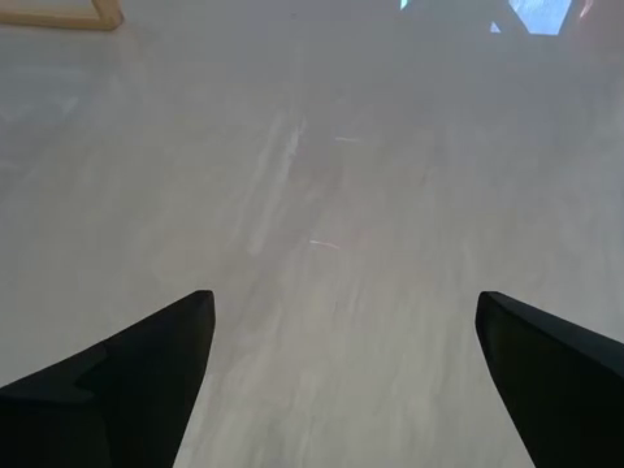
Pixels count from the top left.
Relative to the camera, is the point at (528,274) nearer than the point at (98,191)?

yes

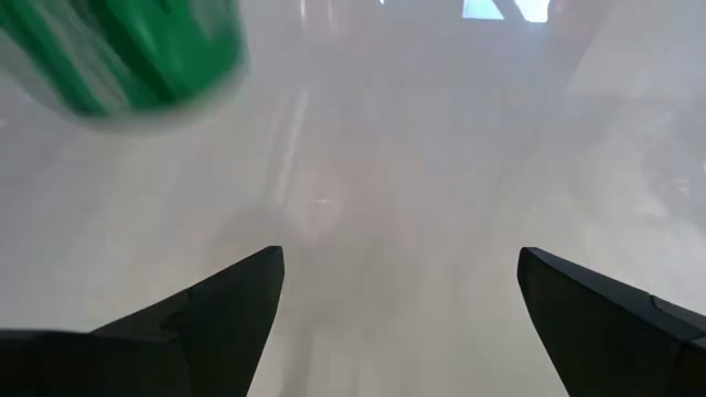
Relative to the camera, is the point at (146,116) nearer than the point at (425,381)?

no

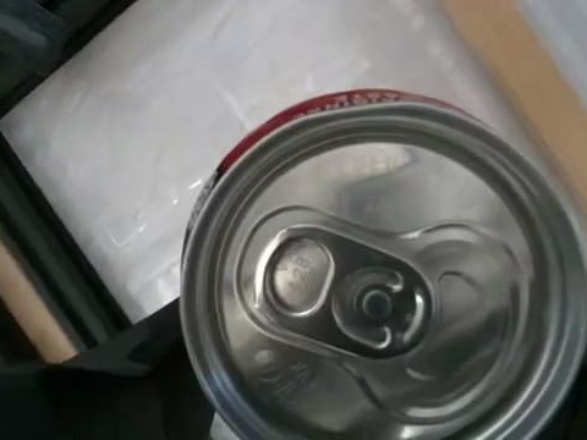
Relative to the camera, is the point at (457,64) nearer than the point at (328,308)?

no

